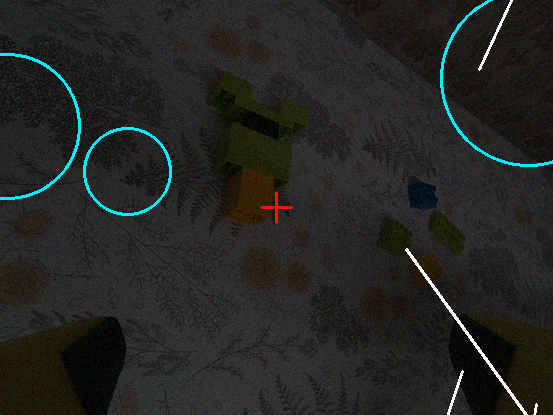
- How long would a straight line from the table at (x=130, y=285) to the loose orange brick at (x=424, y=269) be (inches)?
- Roughly 12.9 in.
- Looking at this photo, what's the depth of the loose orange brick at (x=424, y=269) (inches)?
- Roughly 15.9 in.
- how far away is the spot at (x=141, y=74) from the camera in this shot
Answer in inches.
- Roughly 11.5 in.
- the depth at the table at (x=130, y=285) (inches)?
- Roughly 9.6 in.
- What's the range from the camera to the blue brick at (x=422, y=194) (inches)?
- Roughly 17.5 in.
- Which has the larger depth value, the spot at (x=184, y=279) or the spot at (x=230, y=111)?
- The spot at (x=230, y=111).
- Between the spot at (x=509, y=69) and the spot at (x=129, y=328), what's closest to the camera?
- The spot at (x=129, y=328).
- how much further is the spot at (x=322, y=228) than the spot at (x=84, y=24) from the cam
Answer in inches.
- Roughly 3.2 in.
